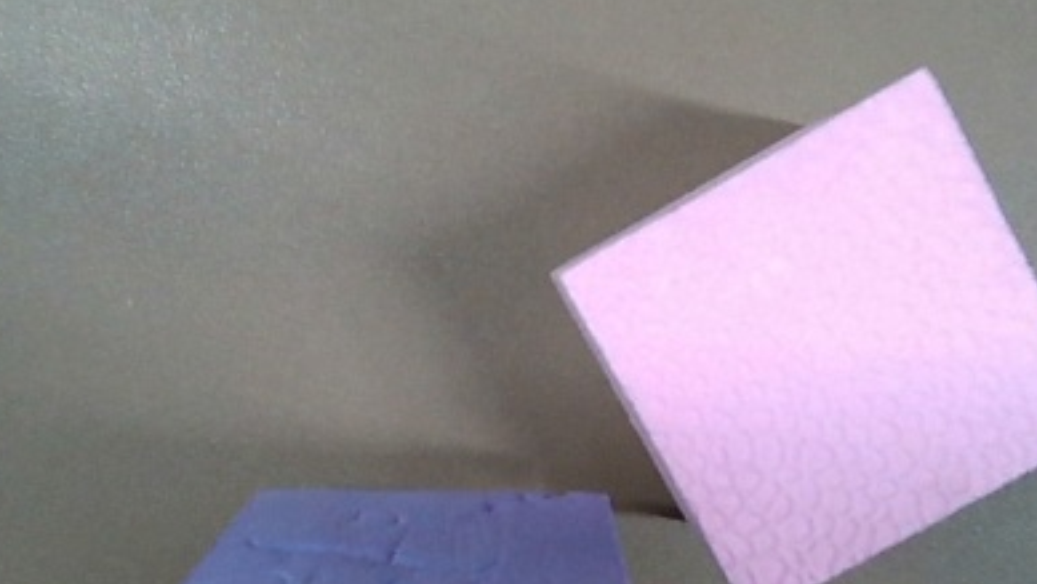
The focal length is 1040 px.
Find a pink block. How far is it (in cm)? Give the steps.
Position in the image: (835, 350)
Edge pixels: (650, 446), (1017, 245)
Apparent span = √((1017 − 650)² + (446 − 245)²) = 418 px
Real span ≈ 6.0 cm
Distance from the camera = focal length × real span / apparent span = 1040 × 6.0 / 418 = 14.9 cm
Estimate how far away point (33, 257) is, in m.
0.215
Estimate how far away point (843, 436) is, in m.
0.150
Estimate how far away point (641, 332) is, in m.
0.150
